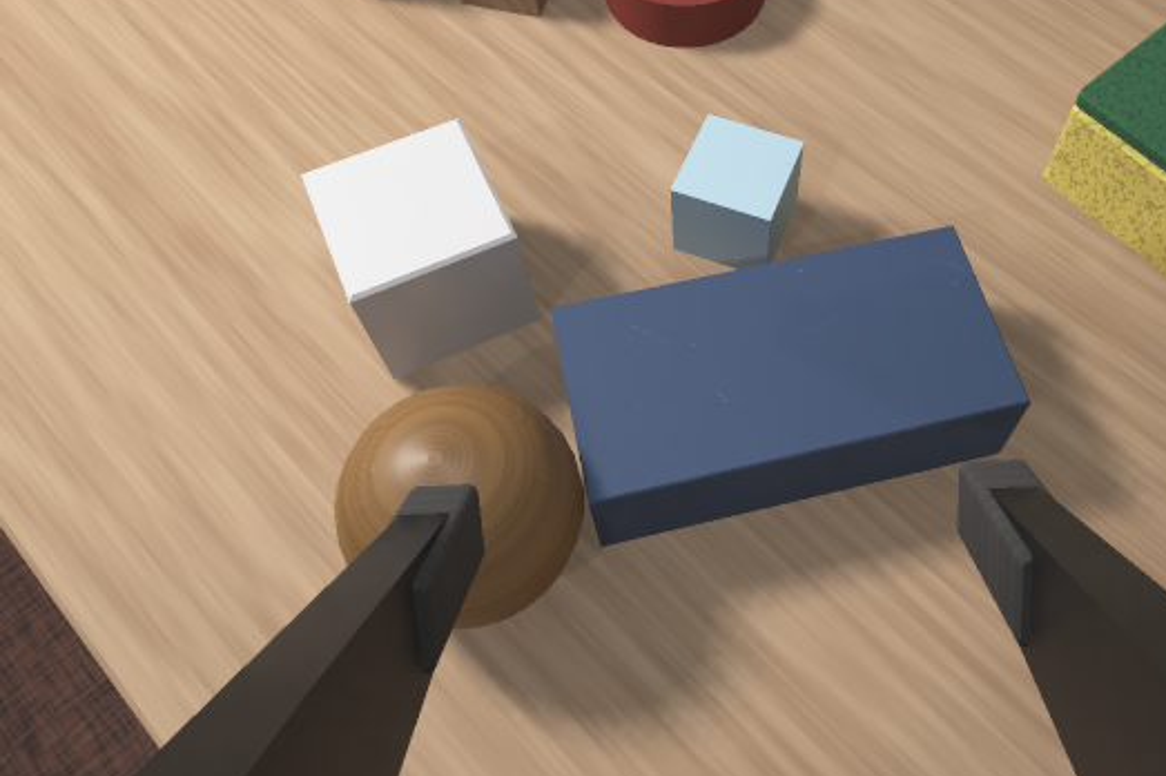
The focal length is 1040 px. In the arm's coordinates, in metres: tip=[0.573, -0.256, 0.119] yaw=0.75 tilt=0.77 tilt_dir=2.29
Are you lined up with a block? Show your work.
Block: pixel (783, 382)
Where the gripper would land, going straight down: (715, 692)
Gap right in the picture ≈ 0.020 m
Gap up in the picture ≈ 0.066 m
Picture right, in the arm's axes = (cos(yaw), sin(yaw)) = (cos(0.75), sin(0.75)) = (0.732, 0.682)
Picture up, in the arm's axes = (-sin(yaw), cos(yaw)) = (-0.682, 0.732)
Move = gap right × picture right + gap up × picture up = 0.020 × (0.732, 0.682) + 0.066 × (-0.682, 0.732) = (-0.030, 0.062) m
Target = tip + move = (0.573, -0.256) + (-0.030, 0.062) = (0.543, -0.194) m
Length of the move = √((-0.030)² + 0.062²) = 0.069 m
Lined up (within 0.02 m)? 0.069 ≥ 0.02, so no
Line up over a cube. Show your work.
Cube: pixel (734, 192)
Where the gripper would land, going straight down: (715, 692)
Gap right in the picture ≈ 0.011 m
Gap up in the picture ≈ 0.126 m
Picture right, in the arm's axes = (cos(yaw), sin(yaw)) = (cos(0.75), sin(0.75)) = (0.732, 0.682)
Picture up, in the arm's axes = (-sin(yaw), cos(yaw)) = (-0.682, 0.732)
Move = gap right × picture right + gap up × picture up = 0.011 × (0.732, 0.682) + 0.126 × (-0.682, 0.732) = (-0.078, 0.100) m
Target = tip + move = (0.573, -0.256) + (-0.078, 0.100) = (0.495, -0.156) m
Length of the move = √((-0.078)² + 0.100²) = 0.127 m
Lined up already (within 0.02 m)? 0.127 ≥ 0.02, so no
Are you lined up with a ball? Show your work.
Ball: pixel (482, 456)
Where the gripper would land, going straight down: (715, 692)
Gap right in the picture ≈ -0.048 m
Gap up in the picture ≈ 0.039 m
Picture right, in the arm's axes = (cos(yaw), sin(yaw)) = (cos(0.75), sin(0.75)) = (0.732, 0.682)
Picture up, in the arm's axes = (-sin(yaw), cos(yaw)) = (-0.682, 0.732)
Move = gap right × picture right + gap up × picture up = -0.048 × (0.732, 0.682) + 0.039 × (-0.682, 0.732) = (-0.062, -0.004) m
Target = tip + move = (0.573, -0.256) + (-0.062, -0.004) = (0.511, -0.260) m
Length of the move = √((-0.062)² + (-0.004)²) = 0.062 m
Lined up (within 0.02 m)? 0.062 ≥ 0.02, so no
